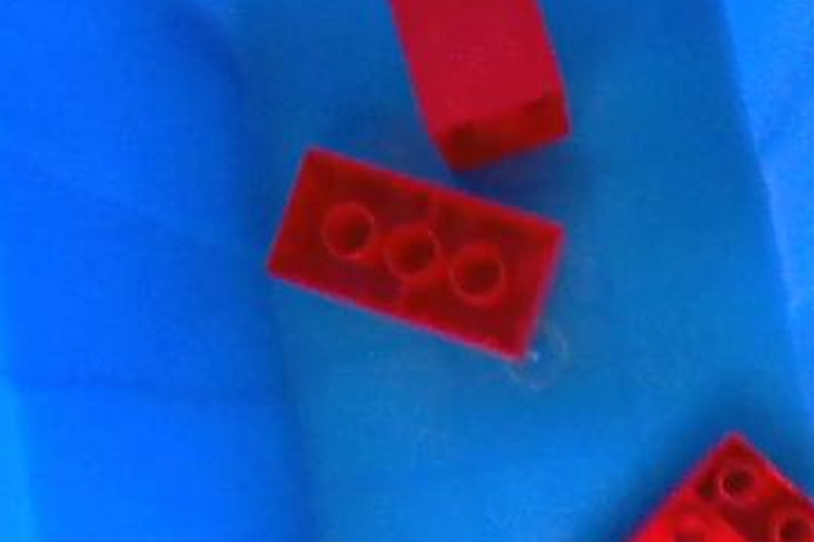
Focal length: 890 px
(1) Figure out the length of the red lego at column 459, row 264. A rough figure will do.
Solution: 6 centimeters
(2) For a two-finger grasp, how wide is the red lego at column 459, row 264? A rough figure will do.
Solution: 3 centimeters
(3) How far into the scene is the blue tray at column 196, row 500, counting from the camera? A rough figure will do.
Solution: 17 centimeters
